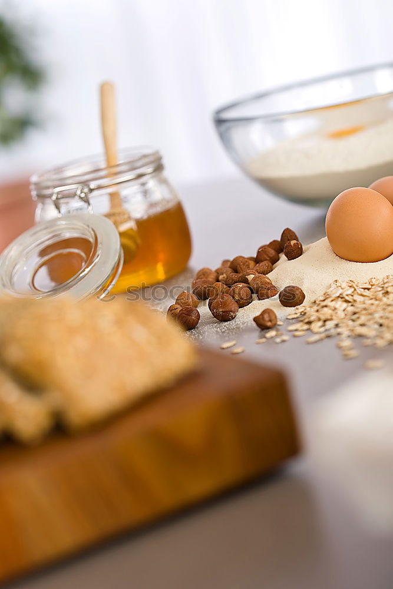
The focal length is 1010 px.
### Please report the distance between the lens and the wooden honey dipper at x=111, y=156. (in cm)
It's roughly 70.6 centimeters from the lens.

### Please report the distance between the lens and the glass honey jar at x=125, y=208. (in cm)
It's roughly 68.6 centimeters from the lens.

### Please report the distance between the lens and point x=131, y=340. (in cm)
It's roughly 46.1 centimeters from the lens.

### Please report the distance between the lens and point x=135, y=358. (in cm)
It's roughly 45.4 centimeters from the lens.

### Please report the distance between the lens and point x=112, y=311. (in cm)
It's roughly 47.1 centimeters from the lens.

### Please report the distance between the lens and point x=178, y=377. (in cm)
It's roughly 46.2 centimeters from the lens.

